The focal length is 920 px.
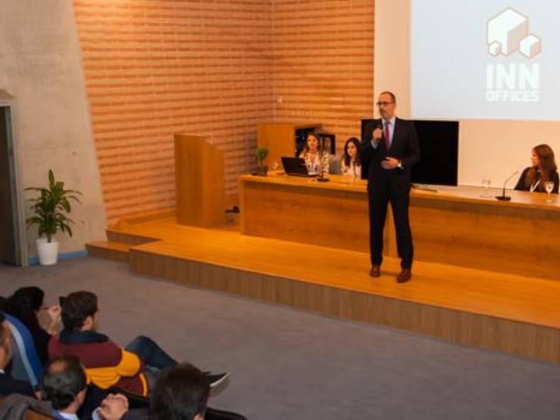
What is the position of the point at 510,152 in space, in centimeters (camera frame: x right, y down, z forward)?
(251, -63, 1006)

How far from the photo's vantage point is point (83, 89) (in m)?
10.4

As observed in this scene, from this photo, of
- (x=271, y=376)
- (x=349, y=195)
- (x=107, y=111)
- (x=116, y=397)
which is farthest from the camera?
(x=107, y=111)

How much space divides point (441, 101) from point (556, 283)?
11.2 feet

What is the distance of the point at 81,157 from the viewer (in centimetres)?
1052

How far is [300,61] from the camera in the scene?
40.1ft

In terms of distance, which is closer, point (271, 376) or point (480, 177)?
point (271, 376)

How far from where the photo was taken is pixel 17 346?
4813 millimetres

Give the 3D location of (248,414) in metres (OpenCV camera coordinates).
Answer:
(-0.20, 1.28, 5.73)

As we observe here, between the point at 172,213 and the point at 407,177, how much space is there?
4551 mm

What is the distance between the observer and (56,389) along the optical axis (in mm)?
3603

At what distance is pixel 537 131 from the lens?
9.78 metres

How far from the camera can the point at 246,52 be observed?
12.2 m

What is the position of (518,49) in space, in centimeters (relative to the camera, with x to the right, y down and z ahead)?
(251, -169, 972)

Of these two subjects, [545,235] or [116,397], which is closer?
[116,397]

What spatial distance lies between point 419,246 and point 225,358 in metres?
2.60

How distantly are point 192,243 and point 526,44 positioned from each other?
4.08 meters

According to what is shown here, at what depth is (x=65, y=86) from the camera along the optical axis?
33.8 ft

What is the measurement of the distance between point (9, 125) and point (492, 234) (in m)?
5.06

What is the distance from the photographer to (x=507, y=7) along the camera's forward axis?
9.80 metres

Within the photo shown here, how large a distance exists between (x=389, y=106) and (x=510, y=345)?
2.18 m

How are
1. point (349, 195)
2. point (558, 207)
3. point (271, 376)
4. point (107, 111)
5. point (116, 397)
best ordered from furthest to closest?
point (107, 111), point (349, 195), point (558, 207), point (271, 376), point (116, 397)

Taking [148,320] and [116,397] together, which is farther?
[148,320]
